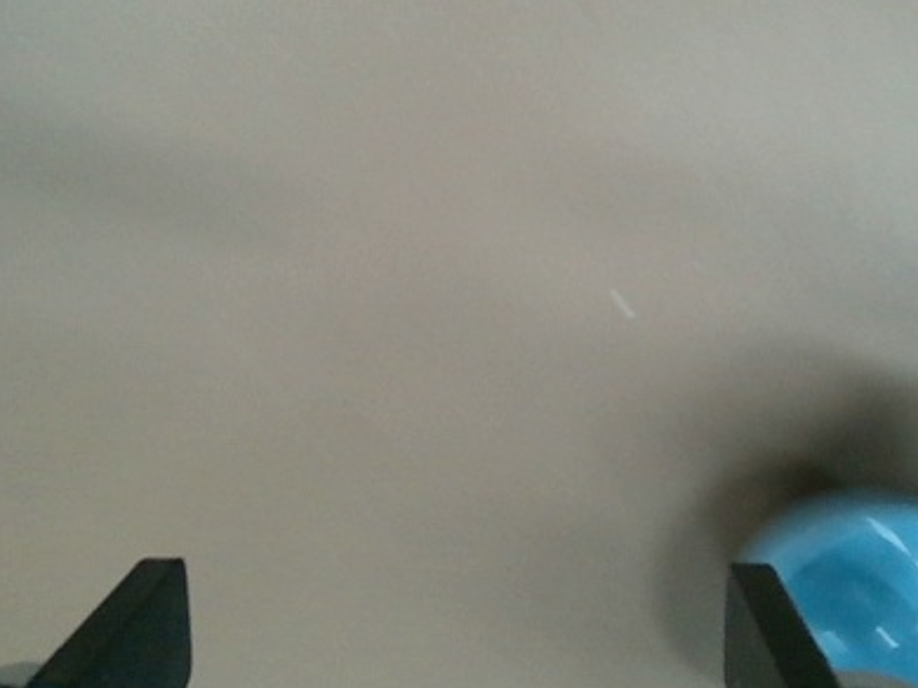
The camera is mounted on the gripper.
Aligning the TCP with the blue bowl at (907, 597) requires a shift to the right.
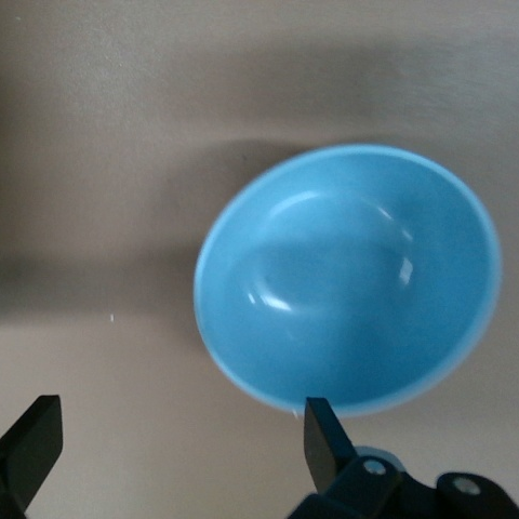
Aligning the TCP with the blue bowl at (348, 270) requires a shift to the right.
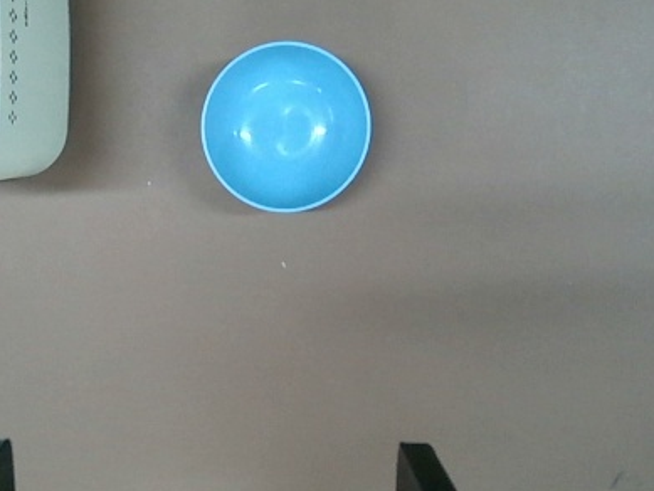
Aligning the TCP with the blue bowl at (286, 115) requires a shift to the right.
